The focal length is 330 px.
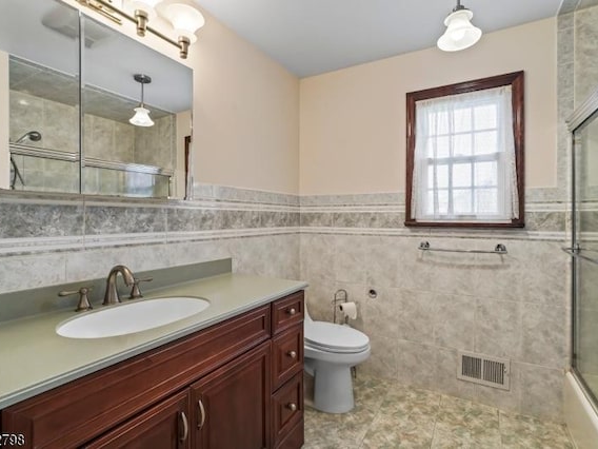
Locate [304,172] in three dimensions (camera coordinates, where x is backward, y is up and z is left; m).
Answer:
(-2.85, 0.45, -0.05)

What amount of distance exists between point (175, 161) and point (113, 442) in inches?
48.4

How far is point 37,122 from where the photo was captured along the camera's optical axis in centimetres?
120

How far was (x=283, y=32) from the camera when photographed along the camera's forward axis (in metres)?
2.14

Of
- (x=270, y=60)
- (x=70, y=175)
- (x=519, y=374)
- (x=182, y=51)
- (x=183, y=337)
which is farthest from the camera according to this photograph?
(x=270, y=60)

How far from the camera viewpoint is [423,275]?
2356 millimetres

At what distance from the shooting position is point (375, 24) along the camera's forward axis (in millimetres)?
2051

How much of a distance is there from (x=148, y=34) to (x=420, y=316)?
2.41 metres

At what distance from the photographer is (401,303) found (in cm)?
244

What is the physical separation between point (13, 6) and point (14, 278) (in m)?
0.95

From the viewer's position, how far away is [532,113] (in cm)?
202

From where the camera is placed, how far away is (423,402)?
221cm

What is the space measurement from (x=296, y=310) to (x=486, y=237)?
138 centimetres

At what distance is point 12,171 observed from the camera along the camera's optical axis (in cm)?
113

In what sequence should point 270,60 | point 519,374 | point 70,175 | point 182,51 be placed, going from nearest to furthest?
point 70,175 → point 182,51 → point 519,374 → point 270,60

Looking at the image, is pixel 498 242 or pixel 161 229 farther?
pixel 498 242

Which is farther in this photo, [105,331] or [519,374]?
[519,374]

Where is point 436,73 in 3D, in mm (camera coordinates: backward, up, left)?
(-2294, 1066, -971)

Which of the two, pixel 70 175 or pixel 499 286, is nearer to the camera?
pixel 70 175

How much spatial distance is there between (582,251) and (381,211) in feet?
3.97

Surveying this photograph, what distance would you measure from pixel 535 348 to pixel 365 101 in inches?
81.0

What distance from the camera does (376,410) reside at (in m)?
2.12

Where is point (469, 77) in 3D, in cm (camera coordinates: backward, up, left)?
(-219, 99, -115)
